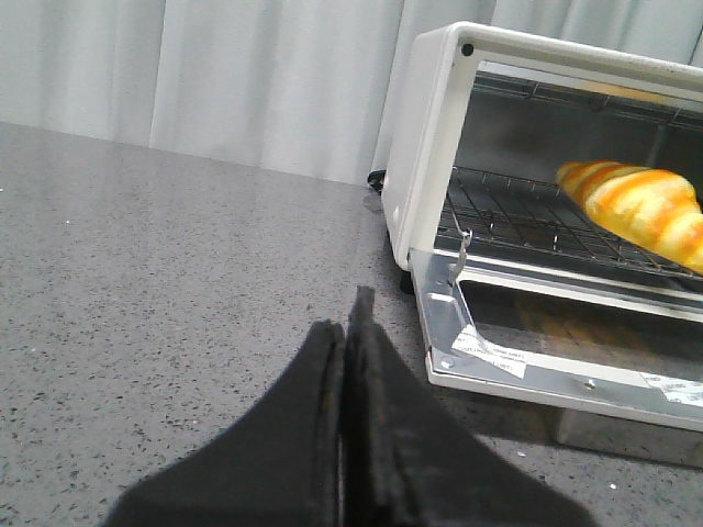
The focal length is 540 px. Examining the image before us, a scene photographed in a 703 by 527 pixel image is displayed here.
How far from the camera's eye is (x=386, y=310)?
15.57 inches

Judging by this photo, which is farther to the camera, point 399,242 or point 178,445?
point 399,242

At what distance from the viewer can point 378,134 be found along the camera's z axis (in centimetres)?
75.7

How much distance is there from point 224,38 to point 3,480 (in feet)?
2.028

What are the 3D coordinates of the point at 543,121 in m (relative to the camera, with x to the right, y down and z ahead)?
(0.209, -0.129, 0.593)

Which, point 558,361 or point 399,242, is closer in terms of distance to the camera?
point 558,361

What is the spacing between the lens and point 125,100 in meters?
0.728

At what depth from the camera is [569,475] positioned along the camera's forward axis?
0.260 metres

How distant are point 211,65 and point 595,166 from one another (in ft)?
1.653

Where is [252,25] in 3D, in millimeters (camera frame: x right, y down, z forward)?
(-130, -277, 703)

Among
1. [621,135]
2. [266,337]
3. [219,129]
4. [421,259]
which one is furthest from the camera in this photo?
[219,129]

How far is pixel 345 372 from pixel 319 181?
2.159 ft

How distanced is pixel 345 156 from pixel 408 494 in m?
0.723

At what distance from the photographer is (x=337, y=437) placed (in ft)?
0.300

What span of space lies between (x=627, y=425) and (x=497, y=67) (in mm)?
225

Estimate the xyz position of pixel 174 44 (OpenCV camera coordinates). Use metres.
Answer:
(-0.232, -0.253, 0.705)

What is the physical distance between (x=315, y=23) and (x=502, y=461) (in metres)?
0.712

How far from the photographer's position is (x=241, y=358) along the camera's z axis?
0.994ft

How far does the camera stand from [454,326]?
305 millimetres

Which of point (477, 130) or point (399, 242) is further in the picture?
point (477, 130)

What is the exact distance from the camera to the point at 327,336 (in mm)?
113

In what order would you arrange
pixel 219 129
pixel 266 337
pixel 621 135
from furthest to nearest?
pixel 219 129, pixel 621 135, pixel 266 337

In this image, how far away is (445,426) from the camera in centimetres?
7.8
